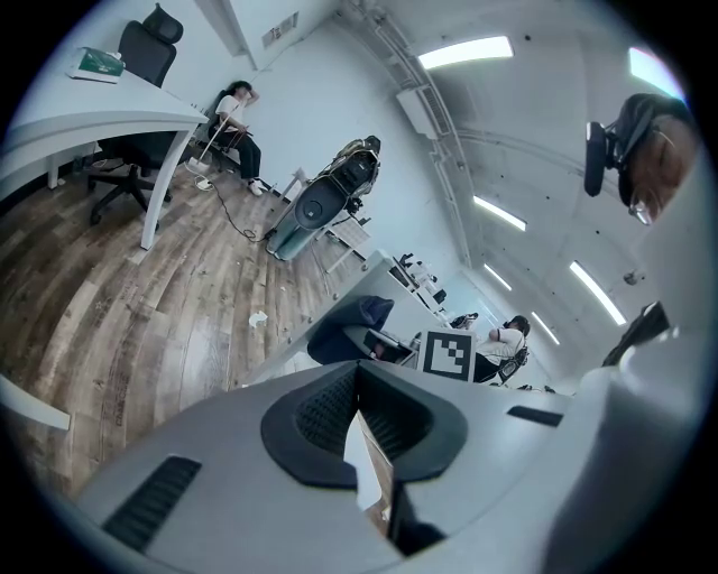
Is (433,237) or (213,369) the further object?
(433,237)

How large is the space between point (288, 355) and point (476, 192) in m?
5.107

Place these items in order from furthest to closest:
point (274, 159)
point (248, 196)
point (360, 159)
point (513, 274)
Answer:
point (513, 274) > point (274, 159) > point (248, 196) > point (360, 159)

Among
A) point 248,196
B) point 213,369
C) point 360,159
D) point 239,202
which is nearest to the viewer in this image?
point 213,369

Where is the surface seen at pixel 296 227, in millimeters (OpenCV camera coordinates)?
(-531, -497, 1415)

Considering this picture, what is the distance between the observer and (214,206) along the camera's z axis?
1.236 metres

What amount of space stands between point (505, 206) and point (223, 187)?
5.188 meters

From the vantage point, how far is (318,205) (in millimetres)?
1191

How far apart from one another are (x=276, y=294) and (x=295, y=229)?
1.993ft

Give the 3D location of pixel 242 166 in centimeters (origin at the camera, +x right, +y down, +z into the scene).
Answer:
(-150.5, -154.5, 172.9)

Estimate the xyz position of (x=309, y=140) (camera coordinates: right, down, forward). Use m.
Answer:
(-0.785, -2.349, 2.254)

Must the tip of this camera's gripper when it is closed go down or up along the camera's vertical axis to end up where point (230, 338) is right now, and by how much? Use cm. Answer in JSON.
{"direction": "down", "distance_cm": 23.2}

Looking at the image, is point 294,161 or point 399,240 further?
point 399,240

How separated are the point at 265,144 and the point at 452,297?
651.2cm

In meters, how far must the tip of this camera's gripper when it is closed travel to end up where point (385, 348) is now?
0.118

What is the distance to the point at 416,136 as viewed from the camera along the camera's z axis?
2.661 metres

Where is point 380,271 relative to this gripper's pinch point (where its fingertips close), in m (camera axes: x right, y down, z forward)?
(0.025, -0.069, 0.125)

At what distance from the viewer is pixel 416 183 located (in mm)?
3414

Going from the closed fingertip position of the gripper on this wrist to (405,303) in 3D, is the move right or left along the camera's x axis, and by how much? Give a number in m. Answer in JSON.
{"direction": "right", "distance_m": 0.085}

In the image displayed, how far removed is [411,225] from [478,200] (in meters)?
1.791

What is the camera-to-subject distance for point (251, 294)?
1.029m

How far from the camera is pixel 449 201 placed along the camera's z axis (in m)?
3.591

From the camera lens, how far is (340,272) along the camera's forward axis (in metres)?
2.603

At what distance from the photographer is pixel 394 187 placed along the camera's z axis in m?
3.328

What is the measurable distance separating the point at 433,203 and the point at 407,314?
15.013ft

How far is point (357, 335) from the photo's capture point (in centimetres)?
24.4
